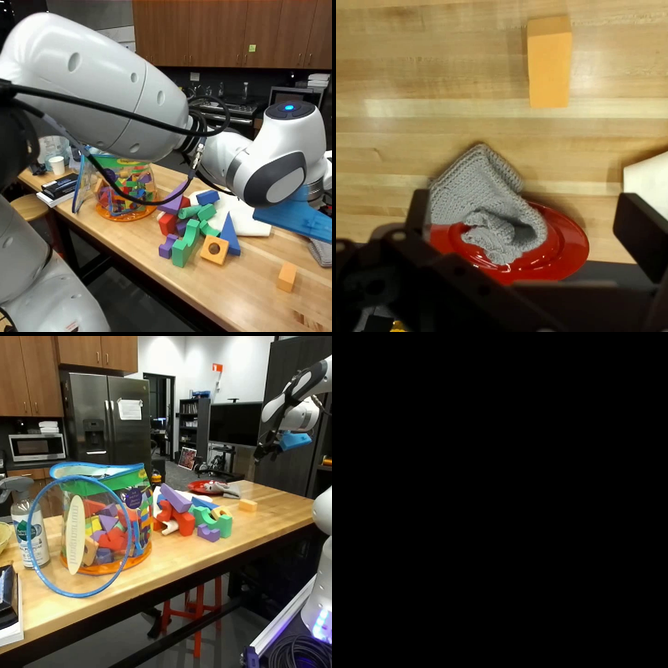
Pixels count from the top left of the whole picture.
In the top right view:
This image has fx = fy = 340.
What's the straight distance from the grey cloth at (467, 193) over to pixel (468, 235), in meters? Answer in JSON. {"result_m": 0.107}
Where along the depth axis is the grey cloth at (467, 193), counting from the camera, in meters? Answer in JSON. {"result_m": 0.429}
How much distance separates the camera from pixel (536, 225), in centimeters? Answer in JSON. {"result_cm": 42.5}
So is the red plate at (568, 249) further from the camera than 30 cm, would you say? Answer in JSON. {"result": true}
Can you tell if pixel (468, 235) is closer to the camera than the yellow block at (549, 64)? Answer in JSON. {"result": false}
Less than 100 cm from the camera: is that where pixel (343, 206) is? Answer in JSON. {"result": true}
